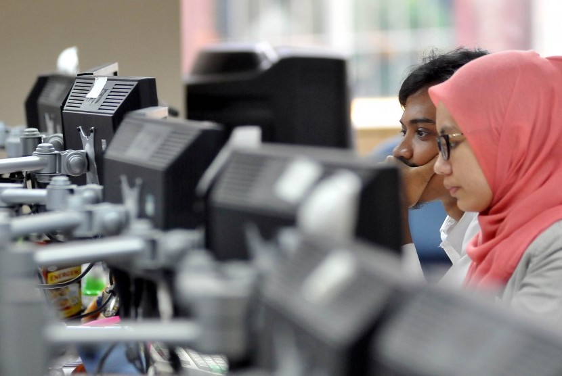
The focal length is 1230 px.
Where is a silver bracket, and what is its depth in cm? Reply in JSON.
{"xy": [90, 155], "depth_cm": 290.8}
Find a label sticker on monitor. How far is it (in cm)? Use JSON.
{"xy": [297, 180], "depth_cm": 181.7}
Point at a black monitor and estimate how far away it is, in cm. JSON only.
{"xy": [275, 208], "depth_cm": 182.6}
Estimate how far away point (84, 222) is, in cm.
211.0
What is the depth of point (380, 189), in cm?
180.0
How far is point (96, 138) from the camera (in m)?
2.897
